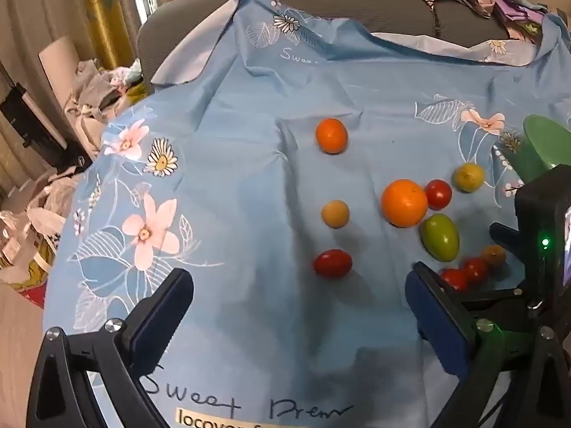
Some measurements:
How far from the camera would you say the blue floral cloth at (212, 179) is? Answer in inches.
11 in

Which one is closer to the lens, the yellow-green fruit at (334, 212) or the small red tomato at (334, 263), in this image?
the small red tomato

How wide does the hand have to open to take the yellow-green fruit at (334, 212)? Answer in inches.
1 in

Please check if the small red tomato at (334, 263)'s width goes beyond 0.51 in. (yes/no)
yes

